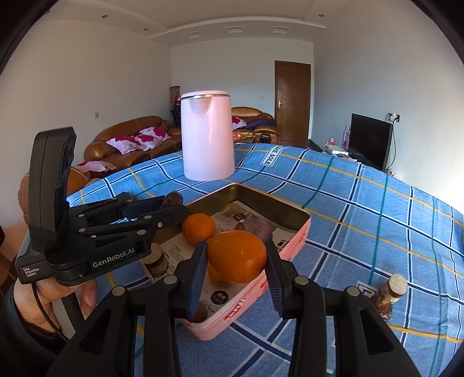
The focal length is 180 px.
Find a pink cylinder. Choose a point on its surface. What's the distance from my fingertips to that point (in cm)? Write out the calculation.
Where the fingertips would meet: at (235, 248), depth ≈ 12.9 cm
Pink cylinder: at (205, 111), depth ≈ 35.2 cm
Ahead = object depth − fingertip depth = 35.2 − 12.9 = 22.3 cm
Right of the fingertips ≈ -6.4 cm
Down from the fingertips ≈ -22.8 cm
Total distance = √(ahead² + right² + down²) = √(22.3² + (-6.4)² + (-22.8)²) = 32.5 cm
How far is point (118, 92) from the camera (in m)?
2.21
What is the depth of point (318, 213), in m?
0.30
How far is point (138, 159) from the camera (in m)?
1.87
